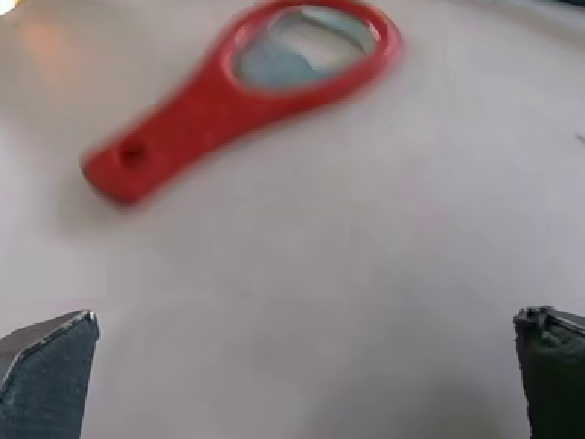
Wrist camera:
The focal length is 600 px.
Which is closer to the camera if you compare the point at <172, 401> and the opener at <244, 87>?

the point at <172, 401>

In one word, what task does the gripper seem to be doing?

Grasping

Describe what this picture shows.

A red handled object with a metal-looking insert in its wide end lies on a pale surface, with the dark tips of a gripper at the lower left and lower right edges.

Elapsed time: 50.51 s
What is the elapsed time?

50.51 s

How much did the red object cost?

The photo doesn't show what it cost, so I can't tell.

